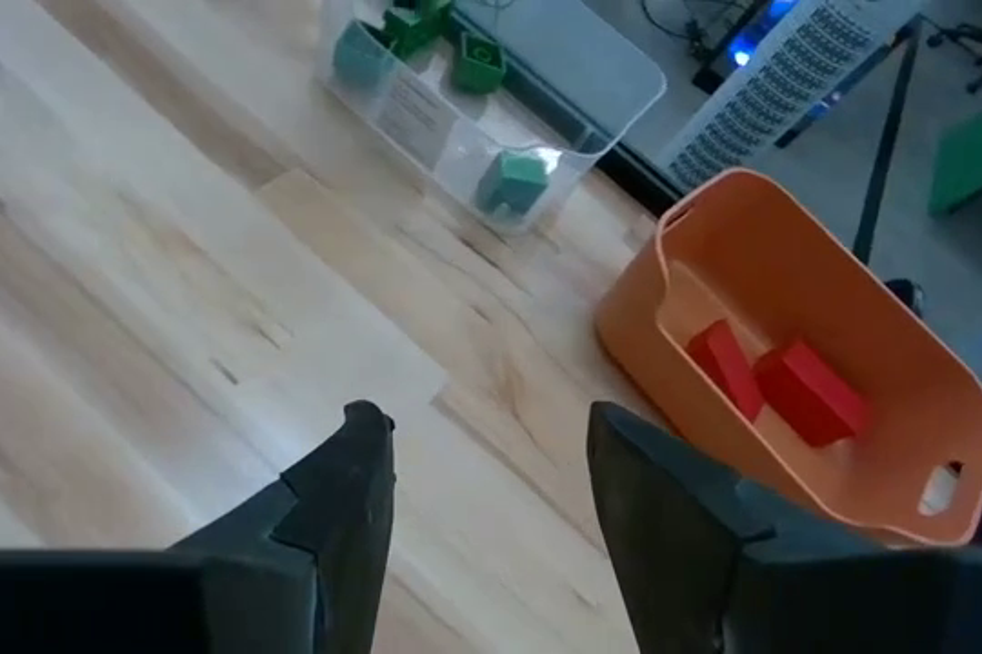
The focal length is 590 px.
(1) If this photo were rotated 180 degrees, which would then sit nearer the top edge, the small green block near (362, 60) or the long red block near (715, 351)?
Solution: the long red block
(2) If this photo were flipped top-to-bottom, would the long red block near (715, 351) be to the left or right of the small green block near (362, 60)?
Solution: right
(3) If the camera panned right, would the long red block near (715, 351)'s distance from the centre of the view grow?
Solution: no
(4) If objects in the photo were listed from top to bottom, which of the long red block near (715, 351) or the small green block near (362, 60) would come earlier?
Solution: the small green block
